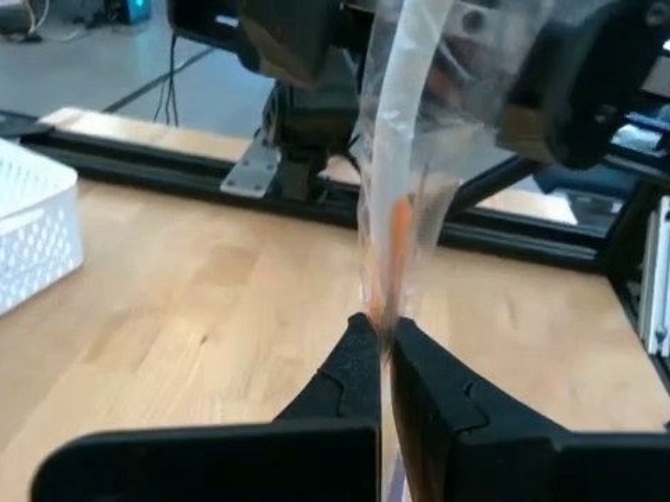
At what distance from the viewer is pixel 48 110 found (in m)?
2.52

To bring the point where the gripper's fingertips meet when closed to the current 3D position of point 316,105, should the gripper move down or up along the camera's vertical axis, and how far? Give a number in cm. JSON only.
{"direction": "up", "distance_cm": 16.1}

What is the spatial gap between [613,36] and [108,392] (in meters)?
0.33

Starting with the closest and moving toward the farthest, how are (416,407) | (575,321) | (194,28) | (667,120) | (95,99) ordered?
1. (416,407)
2. (667,120)
3. (194,28)
4. (575,321)
5. (95,99)

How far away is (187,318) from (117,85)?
305.2 cm

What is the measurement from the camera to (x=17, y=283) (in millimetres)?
345

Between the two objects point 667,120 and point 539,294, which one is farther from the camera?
point 539,294

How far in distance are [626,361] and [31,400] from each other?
46.7 cm

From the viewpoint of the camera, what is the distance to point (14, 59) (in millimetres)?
3060

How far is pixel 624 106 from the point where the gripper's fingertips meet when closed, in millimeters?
91

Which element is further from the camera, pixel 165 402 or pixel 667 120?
pixel 165 402

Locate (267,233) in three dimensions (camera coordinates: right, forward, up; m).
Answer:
(-0.071, 0.476, 0.018)

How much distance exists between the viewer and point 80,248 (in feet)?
1.29

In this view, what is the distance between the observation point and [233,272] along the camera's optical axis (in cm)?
42.2

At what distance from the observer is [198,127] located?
2.55 m

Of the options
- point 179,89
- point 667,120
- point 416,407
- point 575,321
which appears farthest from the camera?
point 179,89

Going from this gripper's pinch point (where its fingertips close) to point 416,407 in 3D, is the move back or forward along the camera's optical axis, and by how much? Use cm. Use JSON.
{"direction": "back", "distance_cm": 3.1}

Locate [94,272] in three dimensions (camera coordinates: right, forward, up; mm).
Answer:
(-212, 399, -19)

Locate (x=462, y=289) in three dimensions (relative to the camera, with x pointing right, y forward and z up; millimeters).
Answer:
(126, 443, -38)

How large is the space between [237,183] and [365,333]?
0.44m

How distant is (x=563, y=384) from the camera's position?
0.36 m

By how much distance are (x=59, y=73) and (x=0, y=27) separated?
0.99 metres

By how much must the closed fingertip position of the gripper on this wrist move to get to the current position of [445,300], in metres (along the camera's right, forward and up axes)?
(0.093, 0.318, -0.027)

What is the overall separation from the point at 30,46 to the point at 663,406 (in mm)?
4166

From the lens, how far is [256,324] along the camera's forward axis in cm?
37.4

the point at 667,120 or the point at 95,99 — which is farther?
the point at 95,99

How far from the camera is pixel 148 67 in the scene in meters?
3.24
